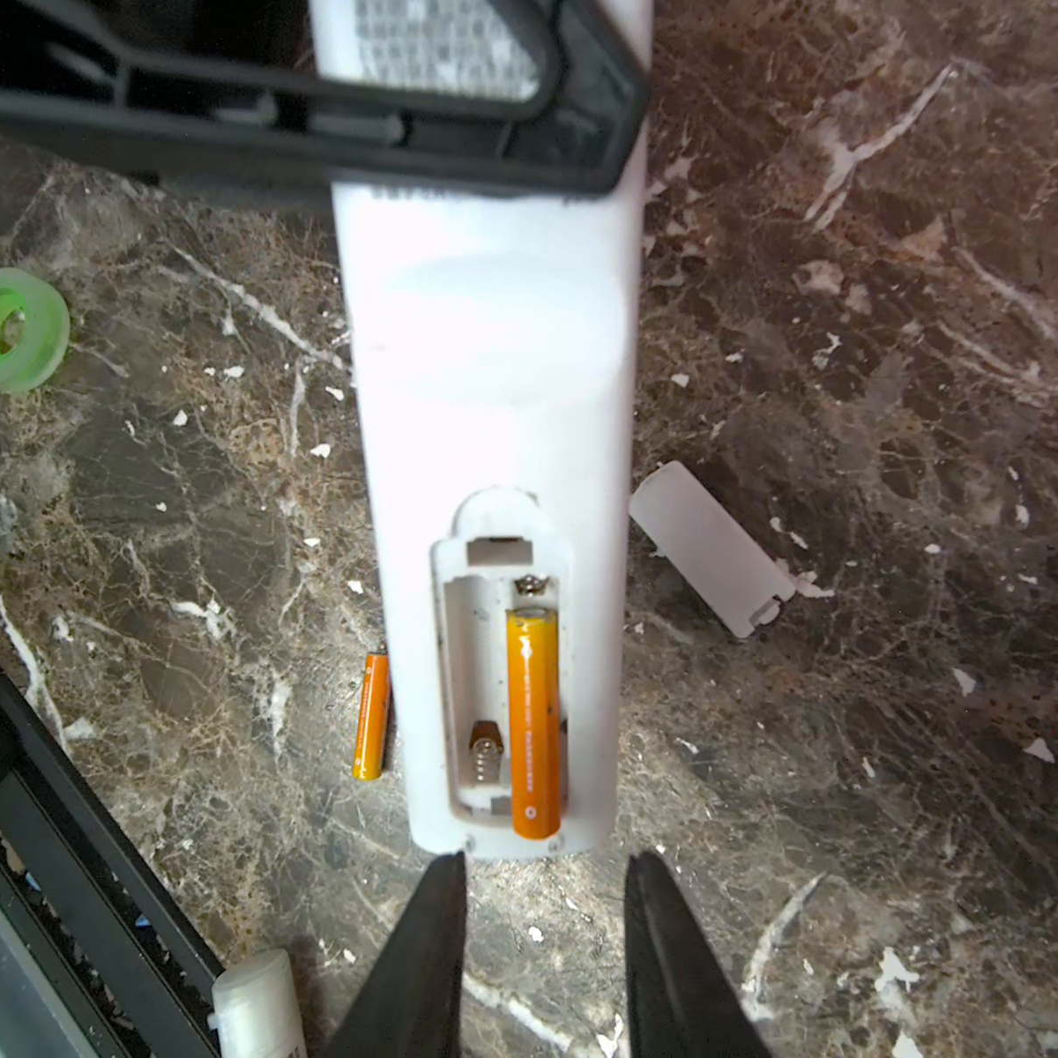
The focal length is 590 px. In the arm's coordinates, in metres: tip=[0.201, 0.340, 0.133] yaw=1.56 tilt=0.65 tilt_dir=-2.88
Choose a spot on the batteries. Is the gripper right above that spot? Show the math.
Batteries: at (535, 724)
Where the gripper would land: (563, 831)
Offset right in the image ≈ -0.003 m
Offset up in the image ≈ 0.022 m
Image right, in the arm's axes = (cos(yaw), sin(yaw)) = (cos(1.56), sin(1.56)) = (0.011, 1.000)
Image up, in the arm's axes = (-sin(yaw), cos(yaw)) = (-1.000, 0.011)
Move = offset right · image right + offset up · image up = -0.003 · (0.011, 1.000) + 0.022 · (-1.000, 0.011) = (-0.022, -0.003) m
New position = tip + move = (0.201, 0.340) + (-0.022, -0.003) = (0.179, 0.337) m
Distance to move = √((-0.022)² + (-0.003)²) = 0.022 m
Lined up (within 0.02 m)? 0.022 ≥ 0.02, so no
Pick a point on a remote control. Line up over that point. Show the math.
Remote control: at (488, 367)
Where the gripper would land: (563, 831)
Offset right in the image ≈ -0.006 m
Offset up in the image ≈ 0.078 m
Image right, in the arm's axes = (cos(yaw), sin(yaw)) = (cos(1.56), sin(1.56)) = (0.011, 1.000)
Image up, in the arm's axes = (-sin(yaw), cos(yaw)) = (-1.000, 0.011)
Move = offset right · image right + offset up · image up = -0.006 · (0.011, 1.000) + 0.078 · (-1.000, 0.011) = (-0.078, -0.005) m
New position = tip + move = (0.201, 0.340) + (-0.078, -0.005) = (0.123, 0.335) m
Distance to move = √((-0.078)² + (-0.005)²) = 0.078 m
Already lined up (within 0.02 m)? 0.078 ≥ 0.02, so no
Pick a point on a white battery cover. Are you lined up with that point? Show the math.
White battery cover: at (709, 549)
Where the gripper would land: (563, 831)
Offset right in the image ≈ 0.039 m
Offset up in the image ≈ 0.066 m
Image right, in the arm's axes = (cos(yaw), sin(yaw)) = (cos(1.56), sin(1.56)) = (0.011, 1.000)
Image up, in the arm's axes = (-sin(yaw), cos(yaw)) = (-1.000, 0.011)
Move = offset right · image right + offset up · image up = 0.039 · (0.011, 1.000) + 0.066 · (-1.000, 0.011) = (-0.066, 0.040) m
New position = tip + move = (0.201, 0.340) + (-0.066, 0.040) = (0.135, 0.380) m
Distance to move = √((-0.066)² + 0.040²) = 0.077 m
Lined up (within 0.02 m)? 0.077 ≥ 0.02, so no
